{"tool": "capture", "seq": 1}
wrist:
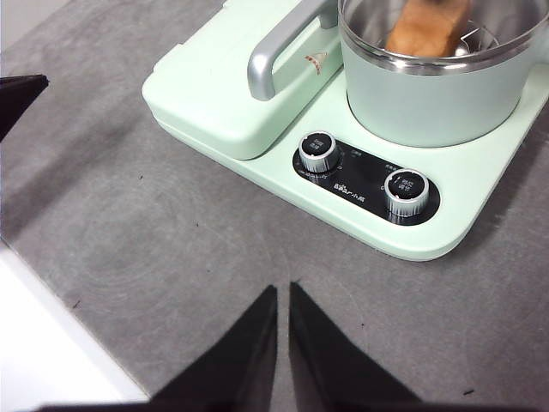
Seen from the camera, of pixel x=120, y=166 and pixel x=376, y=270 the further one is pixel x=120, y=166.
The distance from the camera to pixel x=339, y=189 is 0.332 m.
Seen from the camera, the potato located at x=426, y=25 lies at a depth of 0.302 m.
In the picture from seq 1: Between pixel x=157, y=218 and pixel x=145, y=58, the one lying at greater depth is pixel x=145, y=58.
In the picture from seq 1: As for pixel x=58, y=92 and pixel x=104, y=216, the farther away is pixel x=58, y=92.
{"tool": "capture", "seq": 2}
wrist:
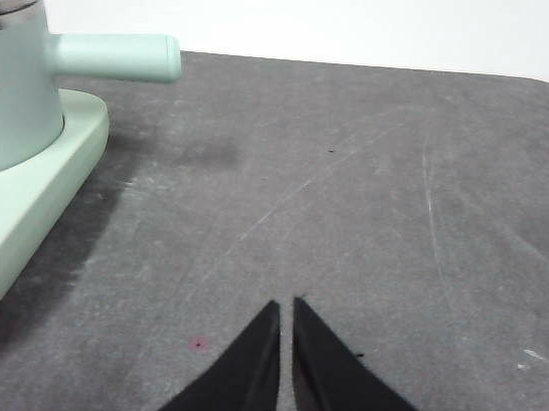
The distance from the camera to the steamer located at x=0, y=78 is 0.258 m.
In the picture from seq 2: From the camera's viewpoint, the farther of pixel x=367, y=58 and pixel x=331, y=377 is pixel x=367, y=58.
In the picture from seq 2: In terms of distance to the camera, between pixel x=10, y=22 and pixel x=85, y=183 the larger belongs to pixel x=85, y=183.
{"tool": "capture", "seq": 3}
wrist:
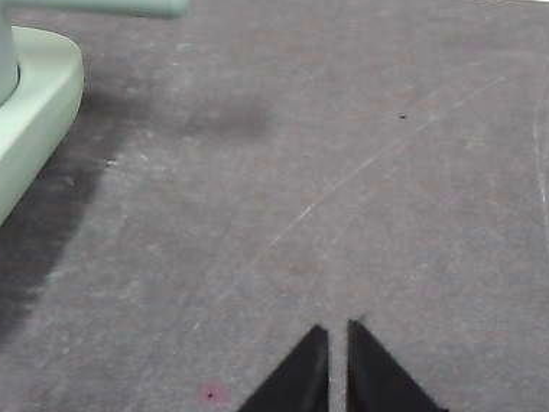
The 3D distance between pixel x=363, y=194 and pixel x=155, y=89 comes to 0.183 m.
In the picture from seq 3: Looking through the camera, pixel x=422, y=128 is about 0.437 m away.
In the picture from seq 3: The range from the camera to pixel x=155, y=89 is 0.467 m.
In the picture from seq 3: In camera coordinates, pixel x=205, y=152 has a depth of 0.399 m.
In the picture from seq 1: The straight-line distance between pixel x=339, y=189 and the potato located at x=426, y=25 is 0.145 m.
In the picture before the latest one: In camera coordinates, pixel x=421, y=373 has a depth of 0.246 m.
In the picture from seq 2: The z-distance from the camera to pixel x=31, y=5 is 0.270 m.
